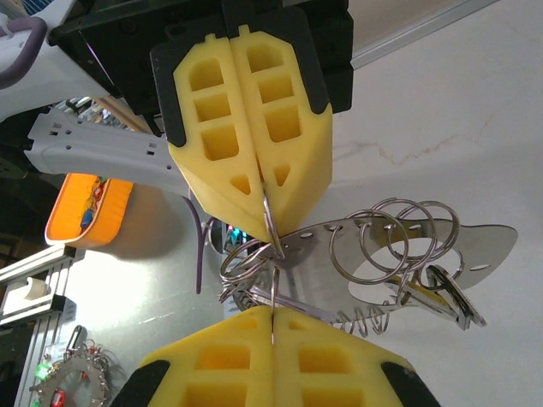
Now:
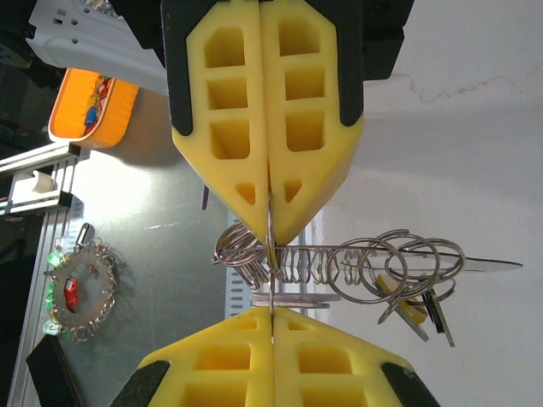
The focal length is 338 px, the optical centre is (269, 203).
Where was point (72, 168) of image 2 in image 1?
[66, 270]
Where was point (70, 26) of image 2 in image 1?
[65, 136]
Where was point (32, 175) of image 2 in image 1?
[26, 283]
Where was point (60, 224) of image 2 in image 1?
[51, 331]
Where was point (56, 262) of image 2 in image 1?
[43, 373]
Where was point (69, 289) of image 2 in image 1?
[56, 404]
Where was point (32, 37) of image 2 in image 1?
[29, 149]
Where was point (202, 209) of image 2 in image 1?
[197, 294]
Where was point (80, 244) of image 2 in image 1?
[71, 349]
